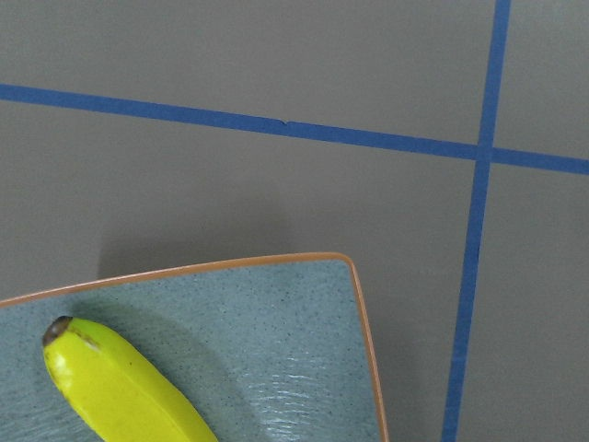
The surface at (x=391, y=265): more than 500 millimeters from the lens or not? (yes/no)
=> No
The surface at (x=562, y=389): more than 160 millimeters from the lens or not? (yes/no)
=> Yes
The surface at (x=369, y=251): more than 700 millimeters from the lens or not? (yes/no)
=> No
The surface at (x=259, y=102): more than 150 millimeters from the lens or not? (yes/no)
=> Yes
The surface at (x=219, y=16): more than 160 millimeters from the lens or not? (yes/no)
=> Yes
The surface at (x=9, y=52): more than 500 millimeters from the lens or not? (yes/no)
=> No
